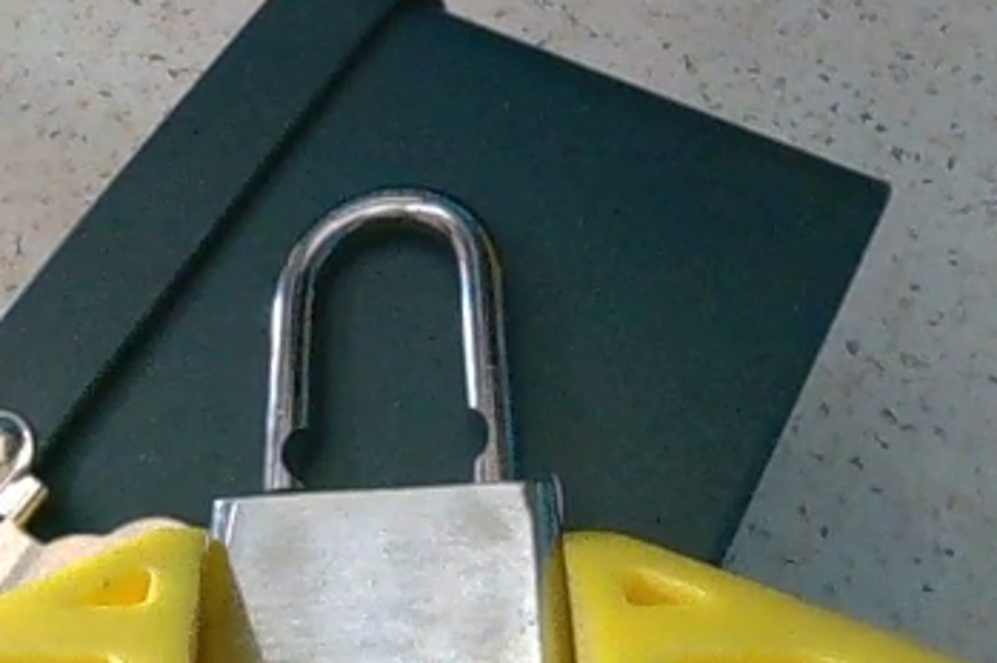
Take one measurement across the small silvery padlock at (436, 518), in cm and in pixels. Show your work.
Actual size ≈ 2.7 cm
Edges: (215, 518), (558, 518)
Apparent size = 558 - 215 = 343 px
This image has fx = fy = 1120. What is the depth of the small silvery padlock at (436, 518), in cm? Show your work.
Distance = focal length * actual size / apparent size = 1120 * 2.7 / 343 = 8.8 cm
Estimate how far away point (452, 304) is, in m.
0.117
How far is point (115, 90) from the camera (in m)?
0.315
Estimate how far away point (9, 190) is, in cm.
30.0
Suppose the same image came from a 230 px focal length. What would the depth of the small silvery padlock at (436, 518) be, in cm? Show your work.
Distance = focal length * actual size / apparent size = 230 * 2.7 / 343 = 1.8 cm
